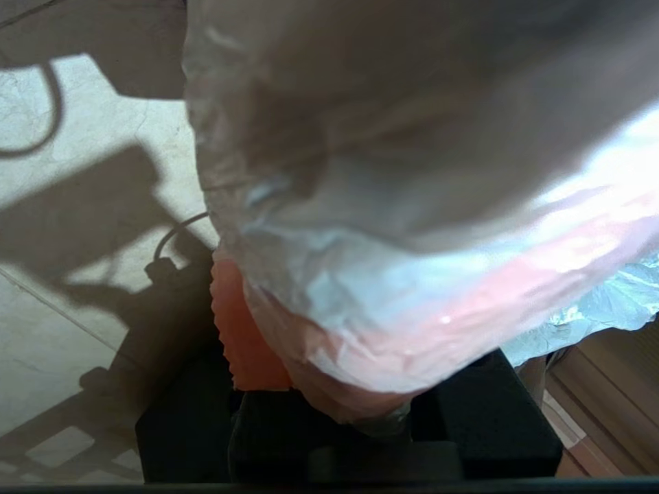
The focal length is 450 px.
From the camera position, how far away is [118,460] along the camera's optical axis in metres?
0.65

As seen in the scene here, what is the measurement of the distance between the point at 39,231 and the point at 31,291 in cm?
6.9

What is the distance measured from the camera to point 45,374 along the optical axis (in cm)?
45.9

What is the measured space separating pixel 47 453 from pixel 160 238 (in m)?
0.37

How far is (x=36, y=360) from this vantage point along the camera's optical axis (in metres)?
0.44

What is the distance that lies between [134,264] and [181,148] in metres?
0.13

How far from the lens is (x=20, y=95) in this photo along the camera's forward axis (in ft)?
0.93

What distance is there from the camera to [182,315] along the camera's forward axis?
1.658 feet

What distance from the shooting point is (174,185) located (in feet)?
1.27

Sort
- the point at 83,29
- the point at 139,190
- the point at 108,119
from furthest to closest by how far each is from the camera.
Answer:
the point at 139,190 → the point at 108,119 → the point at 83,29

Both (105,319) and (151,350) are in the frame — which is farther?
(151,350)

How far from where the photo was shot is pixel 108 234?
384 millimetres

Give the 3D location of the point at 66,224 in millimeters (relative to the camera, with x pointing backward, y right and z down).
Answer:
(-358, -217, -18)

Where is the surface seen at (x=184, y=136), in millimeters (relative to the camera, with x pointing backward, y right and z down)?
(-361, -120, -90)

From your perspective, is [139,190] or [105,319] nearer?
[139,190]

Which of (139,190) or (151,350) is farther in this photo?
(151,350)

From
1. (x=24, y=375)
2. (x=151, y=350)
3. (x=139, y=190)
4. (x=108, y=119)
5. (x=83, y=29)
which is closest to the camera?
(x=83, y=29)

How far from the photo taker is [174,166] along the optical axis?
0.37 metres

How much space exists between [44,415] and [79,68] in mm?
412

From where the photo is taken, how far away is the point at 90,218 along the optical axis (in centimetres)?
36.6

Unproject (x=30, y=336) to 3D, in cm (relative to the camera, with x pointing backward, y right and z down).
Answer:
(-41.6, -28.8, 8.6)

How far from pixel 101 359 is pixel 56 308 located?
0.334 ft

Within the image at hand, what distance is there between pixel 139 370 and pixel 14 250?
235 millimetres
